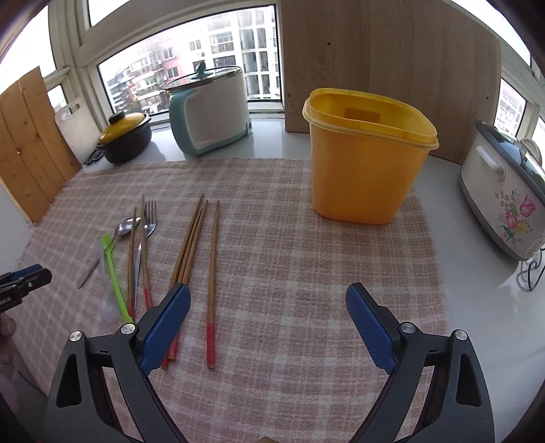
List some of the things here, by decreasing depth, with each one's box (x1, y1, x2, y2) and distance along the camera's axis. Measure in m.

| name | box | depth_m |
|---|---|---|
| black pot | [97, 111, 152, 164] | 0.402 |
| white electric pot | [164, 62, 251, 155] | 0.325 |
| metal fork | [134, 200, 157, 306] | 0.304 |
| metal spoon | [77, 217, 141, 289] | 0.284 |
| green spoon | [102, 234, 133, 322] | 0.263 |
| wooden chopstick | [140, 194, 153, 309] | 0.206 |
| wooden chopstick | [207, 200, 220, 370] | 0.198 |
| wooden chopstick | [168, 200, 208, 360] | 0.170 |
| yellow plastic container | [302, 88, 439, 225] | 0.166 |

